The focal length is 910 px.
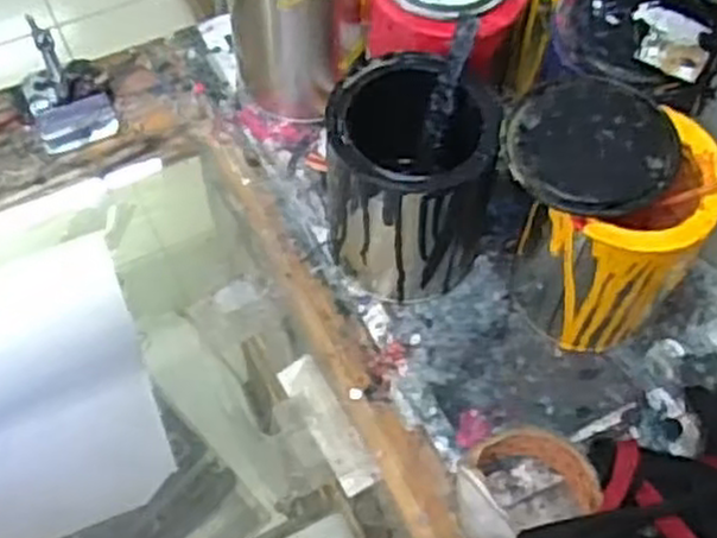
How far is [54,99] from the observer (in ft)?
2.419

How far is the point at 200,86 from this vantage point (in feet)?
2.453

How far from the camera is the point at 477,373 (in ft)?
2.042

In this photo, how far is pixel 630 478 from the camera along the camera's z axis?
533mm

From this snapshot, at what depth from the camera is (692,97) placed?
1.871ft

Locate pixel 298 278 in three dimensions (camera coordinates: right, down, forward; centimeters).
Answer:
(-4.3, 0.7, 66.2)

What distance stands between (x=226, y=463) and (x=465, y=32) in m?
0.786

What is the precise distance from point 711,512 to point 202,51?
520 millimetres

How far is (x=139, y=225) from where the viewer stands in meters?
0.689

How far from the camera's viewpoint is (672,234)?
511 mm

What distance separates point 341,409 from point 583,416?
0.164m

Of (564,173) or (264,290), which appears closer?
(564,173)

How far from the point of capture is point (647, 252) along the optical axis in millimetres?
518

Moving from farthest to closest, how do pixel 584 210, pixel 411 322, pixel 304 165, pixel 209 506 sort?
pixel 209 506, pixel 304 165, pixel 411 322, pixel 584 210

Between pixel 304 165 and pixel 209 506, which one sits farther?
pixel 209 506

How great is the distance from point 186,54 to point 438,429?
379 millimetres

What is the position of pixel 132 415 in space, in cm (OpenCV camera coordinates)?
(-18.8, 12.1, 76.2)

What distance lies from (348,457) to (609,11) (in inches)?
13.24

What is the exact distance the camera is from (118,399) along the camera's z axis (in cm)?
73.4

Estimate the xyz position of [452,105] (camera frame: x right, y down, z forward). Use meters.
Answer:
(0.060, -0.104, 0.577)

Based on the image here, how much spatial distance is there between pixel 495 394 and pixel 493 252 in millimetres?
114

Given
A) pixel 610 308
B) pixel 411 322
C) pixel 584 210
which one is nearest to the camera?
pixel 584 210

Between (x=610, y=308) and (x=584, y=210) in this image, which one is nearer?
(x=584, y=210)
